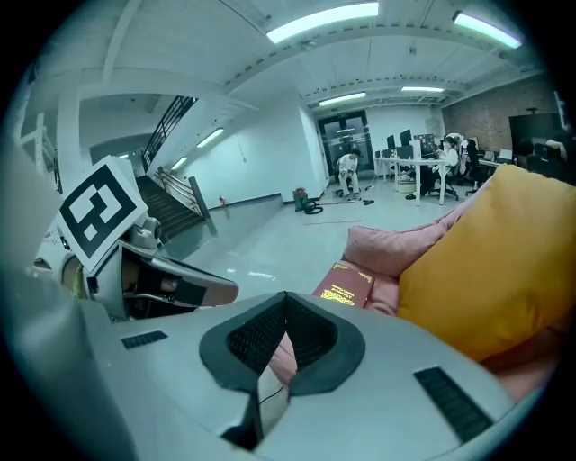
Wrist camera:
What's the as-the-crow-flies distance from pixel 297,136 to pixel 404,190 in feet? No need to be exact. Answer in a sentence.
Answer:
The distance of pixel 297,136 from pixel 404,190 is about 9 ft.
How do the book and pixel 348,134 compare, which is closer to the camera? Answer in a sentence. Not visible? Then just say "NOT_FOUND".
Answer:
In this photo, of the book and pixel 348,134, the one closer to the camera is the book.
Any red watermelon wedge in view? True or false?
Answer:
False.
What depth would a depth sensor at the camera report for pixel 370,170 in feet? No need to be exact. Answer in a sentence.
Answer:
Measured from the camera, pixel 370,170 is 14 ft away.
